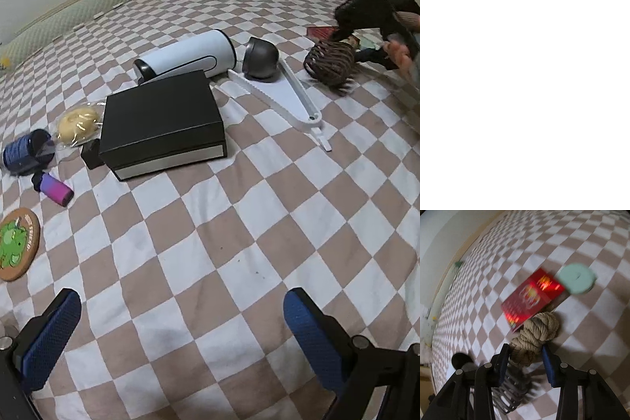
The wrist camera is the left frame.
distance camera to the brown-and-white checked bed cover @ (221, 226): 8.0 inches.
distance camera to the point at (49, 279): 8.0 inches.
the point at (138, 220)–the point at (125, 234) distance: 0.7 inches.
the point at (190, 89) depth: 8.9 inches.
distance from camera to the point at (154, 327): 6.7 inches.
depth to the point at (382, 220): 7.2 inches.
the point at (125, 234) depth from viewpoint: 8.4 inches.
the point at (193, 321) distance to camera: 6.7 inches.
